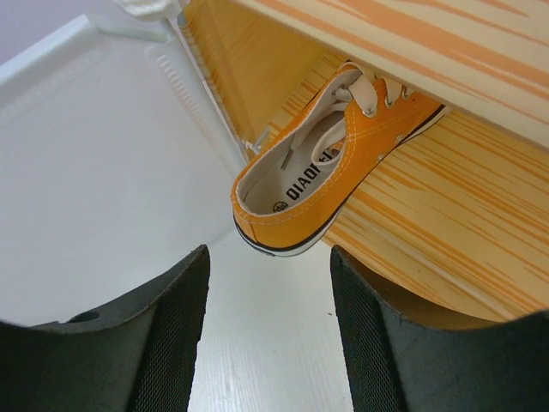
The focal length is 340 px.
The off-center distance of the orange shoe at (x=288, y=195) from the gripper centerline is 0.014 meters right.
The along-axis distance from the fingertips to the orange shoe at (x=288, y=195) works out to 0.083 meters.
